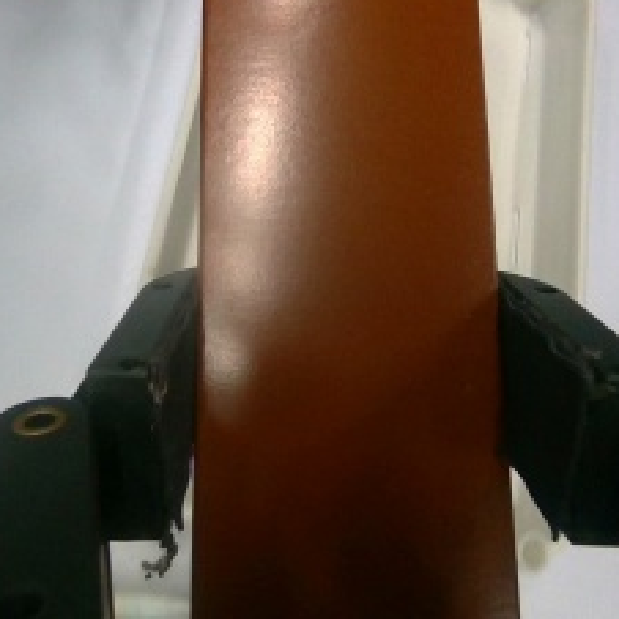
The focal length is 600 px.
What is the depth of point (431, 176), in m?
0.088
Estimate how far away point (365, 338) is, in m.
0.083
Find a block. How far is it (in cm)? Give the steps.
Pixel: (343, 291)
Edge pixels: (204, 290), (494, 290)
Size in pixels = 494 − 204 = 290 px
True size ≈ 4.2 cm
Distance = focal length × true size ÷ size in pixels = 600 × 4.2 ÷ 290 = 8.7 cm
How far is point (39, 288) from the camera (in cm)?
25.0
